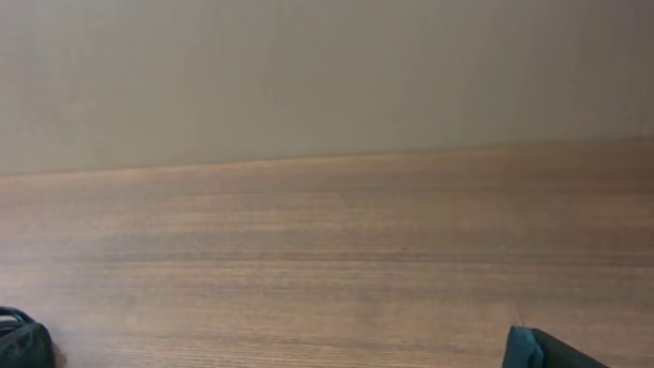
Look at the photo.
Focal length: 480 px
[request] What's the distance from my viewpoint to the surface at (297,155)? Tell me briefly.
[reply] Maybe 647 mm.
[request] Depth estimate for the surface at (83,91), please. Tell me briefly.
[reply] About 632 mm.
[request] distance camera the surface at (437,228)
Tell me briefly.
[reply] 459 mm from the camera.
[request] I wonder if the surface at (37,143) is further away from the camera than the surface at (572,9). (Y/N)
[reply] Y
